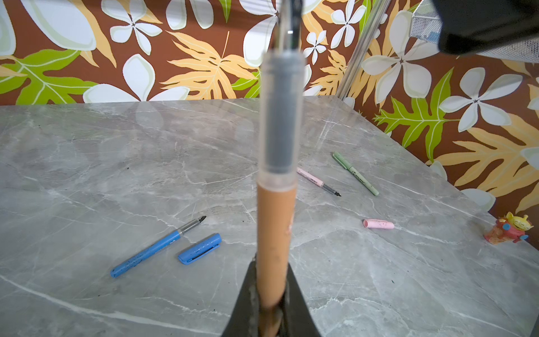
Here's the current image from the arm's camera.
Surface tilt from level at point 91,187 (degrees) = 0
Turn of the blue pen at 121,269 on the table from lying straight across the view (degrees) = 46
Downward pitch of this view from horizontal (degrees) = 42
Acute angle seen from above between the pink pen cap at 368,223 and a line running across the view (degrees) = 2
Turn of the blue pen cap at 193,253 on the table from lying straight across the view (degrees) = 36
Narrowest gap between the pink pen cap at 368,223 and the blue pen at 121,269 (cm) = 28.5
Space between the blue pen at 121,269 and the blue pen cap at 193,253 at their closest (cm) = 2.2
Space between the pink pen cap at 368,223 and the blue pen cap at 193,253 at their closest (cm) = 26.0
